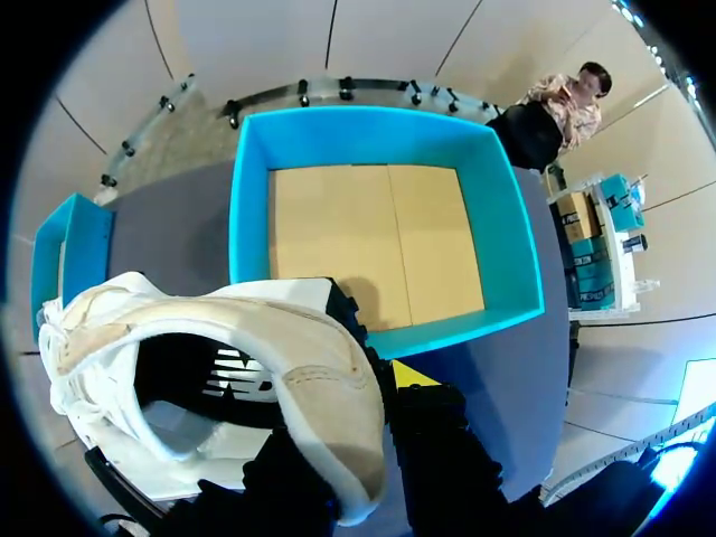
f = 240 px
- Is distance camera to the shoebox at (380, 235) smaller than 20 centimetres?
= no
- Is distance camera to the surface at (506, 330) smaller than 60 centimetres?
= yes
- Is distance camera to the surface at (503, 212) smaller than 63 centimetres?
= yes
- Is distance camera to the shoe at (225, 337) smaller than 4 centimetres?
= no
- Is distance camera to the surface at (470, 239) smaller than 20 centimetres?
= no
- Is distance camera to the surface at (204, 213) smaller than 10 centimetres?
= no
